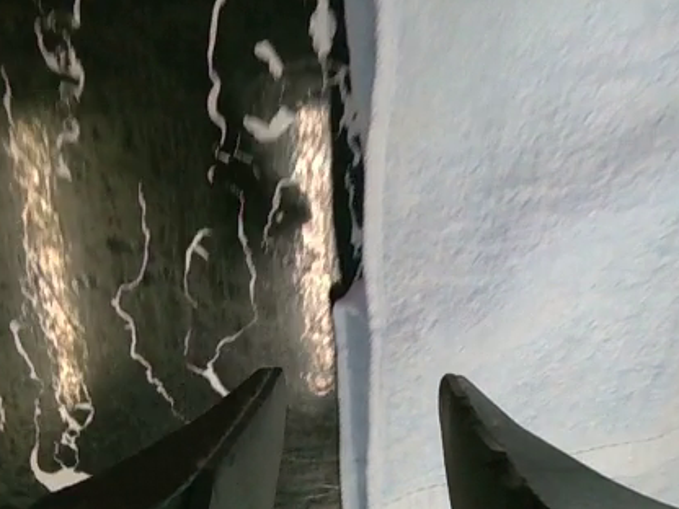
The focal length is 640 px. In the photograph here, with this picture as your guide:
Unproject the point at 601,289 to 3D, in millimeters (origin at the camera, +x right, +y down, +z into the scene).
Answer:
(107, 14, 254)

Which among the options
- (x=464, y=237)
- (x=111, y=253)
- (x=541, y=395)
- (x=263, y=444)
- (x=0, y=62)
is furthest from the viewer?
(x=541, y=395)

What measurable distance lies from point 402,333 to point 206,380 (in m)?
0.08

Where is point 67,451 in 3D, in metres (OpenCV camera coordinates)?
(-0.099, 0.072, 0.231)

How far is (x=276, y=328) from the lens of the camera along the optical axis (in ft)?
0.77

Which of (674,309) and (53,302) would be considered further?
(674,309)

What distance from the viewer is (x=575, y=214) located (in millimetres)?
241

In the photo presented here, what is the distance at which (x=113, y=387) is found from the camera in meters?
0.23

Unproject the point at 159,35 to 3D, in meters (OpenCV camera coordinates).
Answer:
(-0.054, -0.066, 0.200)

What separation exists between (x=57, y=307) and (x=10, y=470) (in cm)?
6.6

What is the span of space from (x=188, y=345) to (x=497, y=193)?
0.12 m

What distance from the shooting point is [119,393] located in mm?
229

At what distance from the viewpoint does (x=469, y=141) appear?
8.88 inches

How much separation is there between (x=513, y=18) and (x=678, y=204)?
103 millimetres

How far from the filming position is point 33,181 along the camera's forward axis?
20.4 centimetres

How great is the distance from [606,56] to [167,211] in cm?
16.3

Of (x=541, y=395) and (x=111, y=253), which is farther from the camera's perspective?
(x=541, y=395)

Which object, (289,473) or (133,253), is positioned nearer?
(133,253)

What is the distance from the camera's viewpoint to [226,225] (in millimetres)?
221

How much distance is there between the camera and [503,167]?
23.0 centimetres

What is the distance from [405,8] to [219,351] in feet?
0.44

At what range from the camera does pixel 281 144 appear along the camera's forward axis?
0.22m

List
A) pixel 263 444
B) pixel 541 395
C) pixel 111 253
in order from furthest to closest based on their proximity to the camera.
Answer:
pixel 541 395 → pixel 111 253 → pixel 263 444
